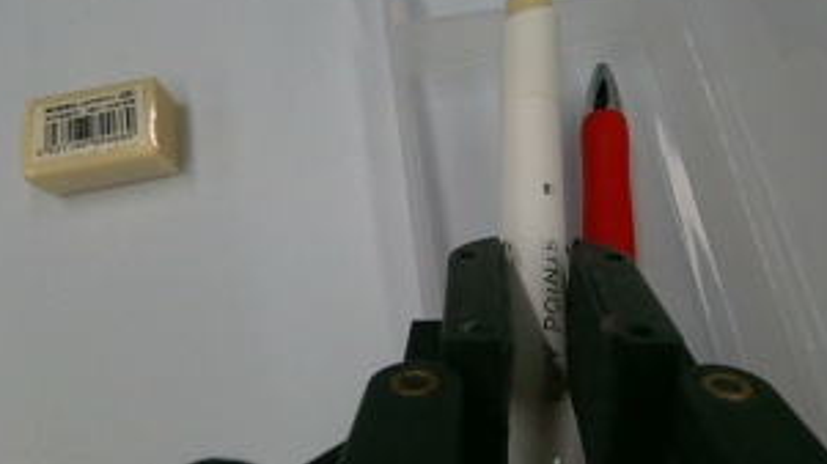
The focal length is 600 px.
Question: Would shoving the eraser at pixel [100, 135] rightward bring it closer to the middle of the picture?
Options: yes | no
Answer: yes

Question: Reading the photo left to right like a line of English text, do you come to the eraser after or before the photo's centre?
Options: before | after
Answer: before

